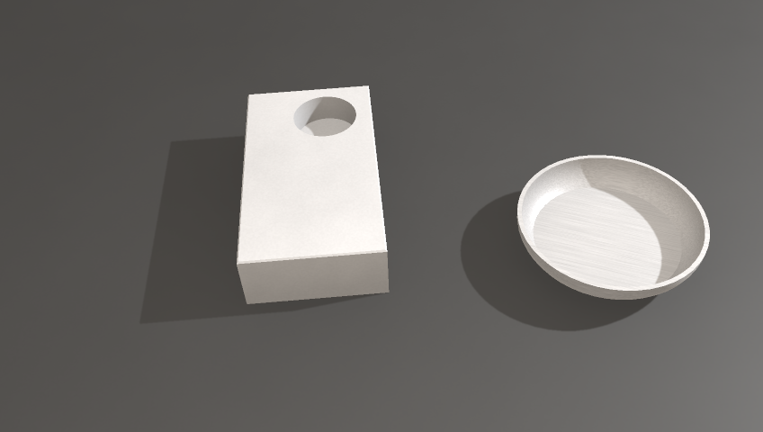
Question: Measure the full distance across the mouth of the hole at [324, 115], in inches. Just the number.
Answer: 1

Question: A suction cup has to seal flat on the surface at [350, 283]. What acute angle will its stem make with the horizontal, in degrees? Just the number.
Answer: 0

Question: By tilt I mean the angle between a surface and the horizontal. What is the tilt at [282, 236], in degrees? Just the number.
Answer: 0

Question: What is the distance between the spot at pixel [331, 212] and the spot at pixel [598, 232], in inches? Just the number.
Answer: 4

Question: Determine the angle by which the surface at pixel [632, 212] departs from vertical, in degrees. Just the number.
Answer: 90

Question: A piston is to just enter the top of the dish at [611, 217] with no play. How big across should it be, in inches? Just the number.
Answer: 2

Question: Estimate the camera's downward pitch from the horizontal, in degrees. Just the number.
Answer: 46

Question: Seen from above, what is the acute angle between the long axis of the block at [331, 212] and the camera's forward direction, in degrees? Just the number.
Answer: 2

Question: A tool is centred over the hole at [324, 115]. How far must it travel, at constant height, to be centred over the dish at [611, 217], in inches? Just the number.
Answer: 4

